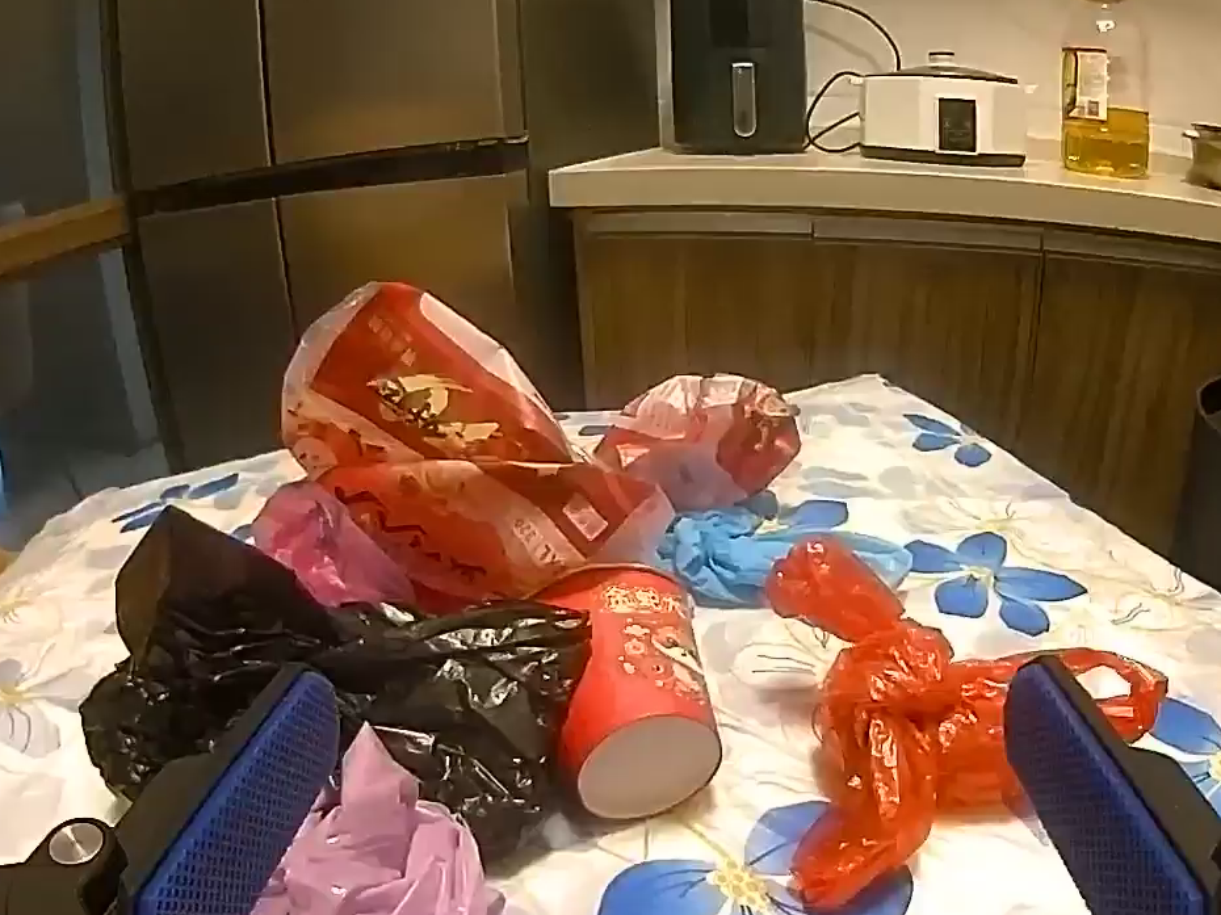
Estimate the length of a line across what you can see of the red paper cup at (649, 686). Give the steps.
True size: about 4.7 cm
Edges: (567, 702), (704, 676)
Size in the image = sqrt((704 - 567)^2 + (702 - 676)^2) = 139 px
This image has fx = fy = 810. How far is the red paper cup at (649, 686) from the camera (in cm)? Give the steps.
Depth = focal length * true size / size in the image = 810 * 4.7 / 139 = 27.4 cm
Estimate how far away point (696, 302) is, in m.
1.058
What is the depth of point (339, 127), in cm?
93.0
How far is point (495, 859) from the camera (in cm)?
23.9
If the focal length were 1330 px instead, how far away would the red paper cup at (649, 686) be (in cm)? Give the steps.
Depth = focal length * true size / size in the image = 1330 * 4.7 / 139 = 45.0 cm
